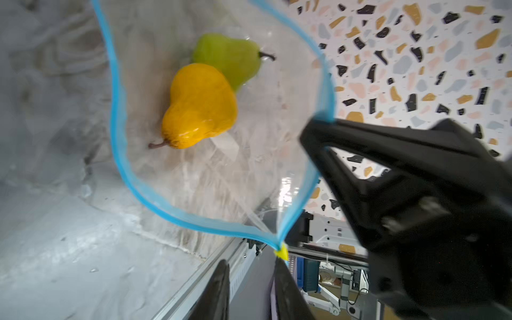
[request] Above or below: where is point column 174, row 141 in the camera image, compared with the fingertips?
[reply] Above.
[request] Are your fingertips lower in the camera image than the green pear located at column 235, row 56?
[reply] Yes.
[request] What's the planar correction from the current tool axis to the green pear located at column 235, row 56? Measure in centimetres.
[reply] Left: 1.8 cm, then up: 10.0 cm.
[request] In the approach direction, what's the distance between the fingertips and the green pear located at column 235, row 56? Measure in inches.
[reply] About 6.2 in.
